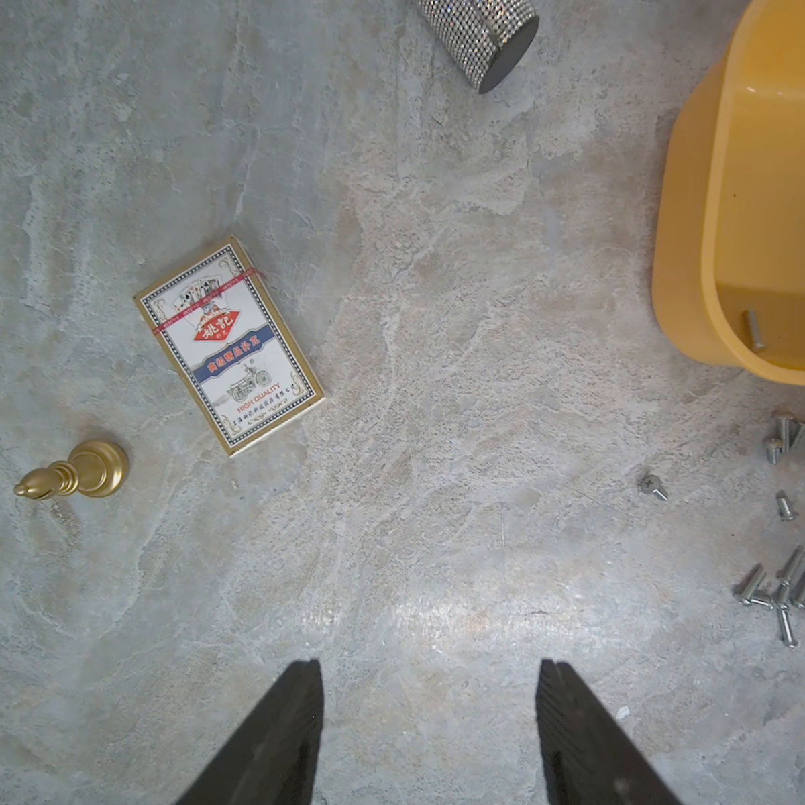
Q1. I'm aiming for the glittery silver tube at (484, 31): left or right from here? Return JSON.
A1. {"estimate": "right"}

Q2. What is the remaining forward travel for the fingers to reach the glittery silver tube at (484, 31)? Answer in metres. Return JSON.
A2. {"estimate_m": 0.189}

